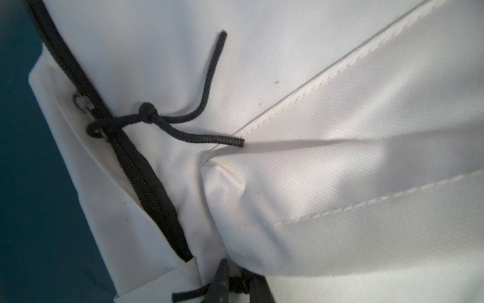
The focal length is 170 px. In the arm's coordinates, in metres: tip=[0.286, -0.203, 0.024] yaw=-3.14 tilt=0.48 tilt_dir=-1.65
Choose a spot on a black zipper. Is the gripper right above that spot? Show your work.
Black zipper: at (150, 183)
Where the gripper would land: (239, 256)
Error right in the picture ≈ -0.049 m
Error up in the picture ≈ 0.038 m
Picture right, in the arm's axes = (cos(yaw), sin(yaw)) = (cos(-3.14), sin(-3.14)) = (-1.000, -0.002)
Picture up, in the arm's axes = (-sin(yaw), cos(yaw)) = (0.002, -1.000)
Move = error right × picture right + error up × picture up = -0.049 × (-1.000, -0.002) + 0.038 × (0.002, -1.000) = (0.049, -0.038) m
Goal = tip + move = (0.286, -0.203) + (0.049, -0.038) = (0.335, -0.241) m
Length of the move = √(0.049² + (-0.038)²) = 0.062 m
Lined up (within 0.02 m)? 0.062 ≥ 0.02, so no
